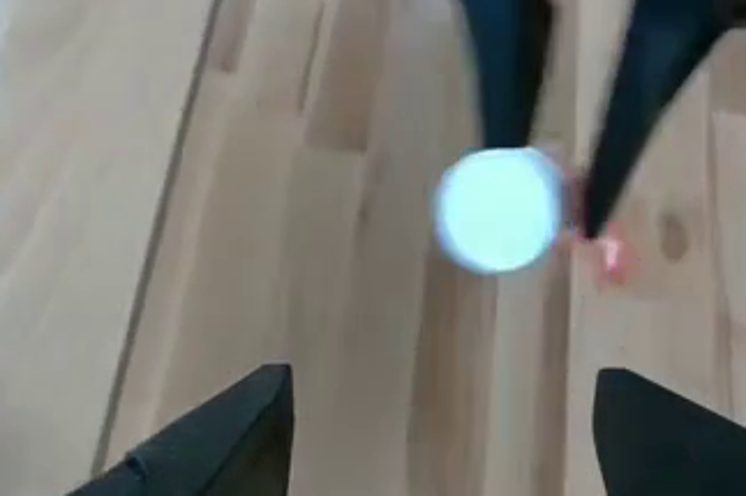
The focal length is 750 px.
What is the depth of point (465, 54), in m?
0.503
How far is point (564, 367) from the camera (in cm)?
42.9
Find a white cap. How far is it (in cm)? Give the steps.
Location: (502, 185)
Opposite edges: (498, 151), (498, 273)
Size in pixels = 273 - 151 = 122 px
Actual size ≈ 2.6 cm
Distance = focal length × actual size / size in pixels = 750 × 2.6 / 122 = 16.0 cm
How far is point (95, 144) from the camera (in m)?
0.293
